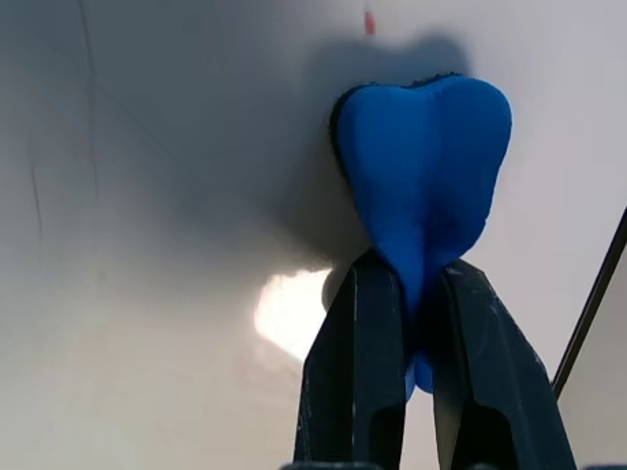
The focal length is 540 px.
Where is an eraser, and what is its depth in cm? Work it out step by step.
Location: (422, 168)
Edges: (359, 214), (503, 159)
Size in the image = √((503 − 359)² + (214 − 159)²) = 154 px
Actual size ≈ 3.2 cm
Depth = focal length × actual size ÷ size in the image = 540 × 3.2 ÷ 154 = 11.2 cm
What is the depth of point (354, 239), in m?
0.138
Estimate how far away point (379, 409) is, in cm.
8.0
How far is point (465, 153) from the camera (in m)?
0.111
